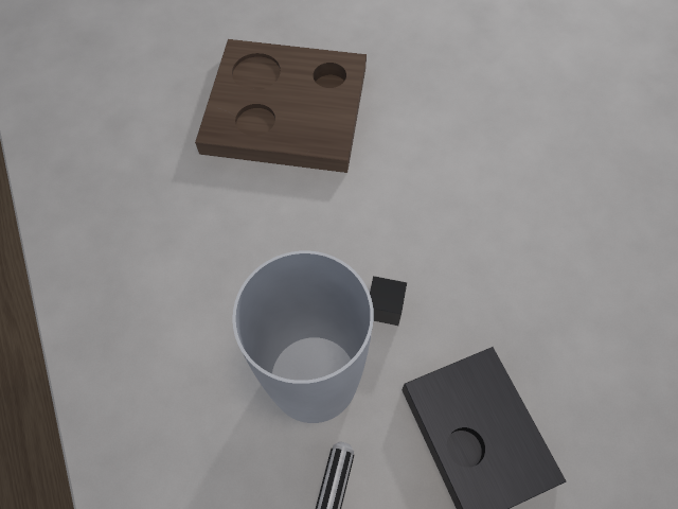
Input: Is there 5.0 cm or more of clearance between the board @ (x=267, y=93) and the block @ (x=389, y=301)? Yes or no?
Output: yes
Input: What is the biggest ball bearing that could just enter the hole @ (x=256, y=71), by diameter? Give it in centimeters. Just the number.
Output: 4.1
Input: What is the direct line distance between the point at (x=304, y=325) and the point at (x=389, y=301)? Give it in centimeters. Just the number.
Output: 5.9
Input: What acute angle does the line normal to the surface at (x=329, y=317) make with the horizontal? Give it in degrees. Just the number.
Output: 3
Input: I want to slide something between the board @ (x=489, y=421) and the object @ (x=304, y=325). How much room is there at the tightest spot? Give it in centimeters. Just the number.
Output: 2.9
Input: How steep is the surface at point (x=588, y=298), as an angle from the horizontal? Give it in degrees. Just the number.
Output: 0
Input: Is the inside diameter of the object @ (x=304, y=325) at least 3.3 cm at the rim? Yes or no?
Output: yes
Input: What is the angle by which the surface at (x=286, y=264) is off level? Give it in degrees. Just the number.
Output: 90
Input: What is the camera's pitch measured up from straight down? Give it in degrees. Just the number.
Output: 26
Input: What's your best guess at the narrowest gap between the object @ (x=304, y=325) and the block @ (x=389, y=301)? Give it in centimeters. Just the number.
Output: 2.4
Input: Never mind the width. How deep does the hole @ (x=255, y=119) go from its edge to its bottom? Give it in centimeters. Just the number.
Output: 0.5
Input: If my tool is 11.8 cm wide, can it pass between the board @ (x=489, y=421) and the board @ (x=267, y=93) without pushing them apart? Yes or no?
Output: yes
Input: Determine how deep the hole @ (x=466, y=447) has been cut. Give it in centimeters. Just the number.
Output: 1.1
